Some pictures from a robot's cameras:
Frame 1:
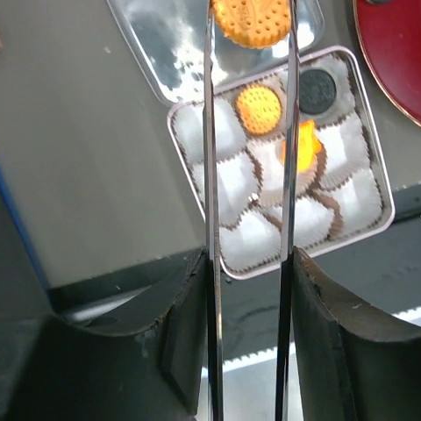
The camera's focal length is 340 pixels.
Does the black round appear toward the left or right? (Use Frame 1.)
right
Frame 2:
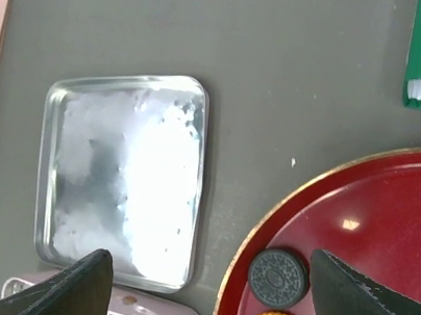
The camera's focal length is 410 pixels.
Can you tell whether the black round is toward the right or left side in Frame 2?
right
